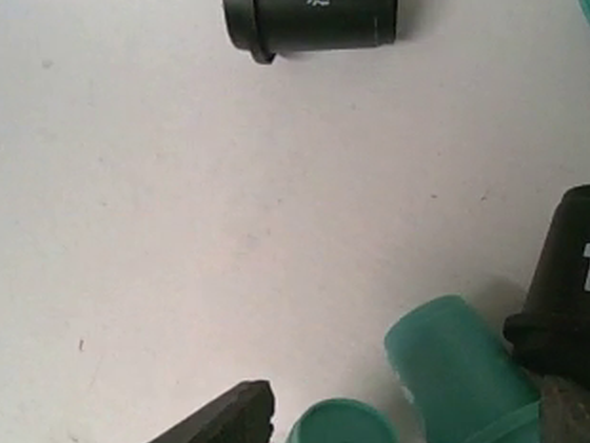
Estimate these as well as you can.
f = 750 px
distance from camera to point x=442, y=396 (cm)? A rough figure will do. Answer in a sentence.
It's roughly 17 cm from the lens.
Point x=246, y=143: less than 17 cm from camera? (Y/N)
N
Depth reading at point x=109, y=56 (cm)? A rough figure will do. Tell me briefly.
Depth: 25 cm.
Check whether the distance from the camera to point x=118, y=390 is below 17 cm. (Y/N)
N
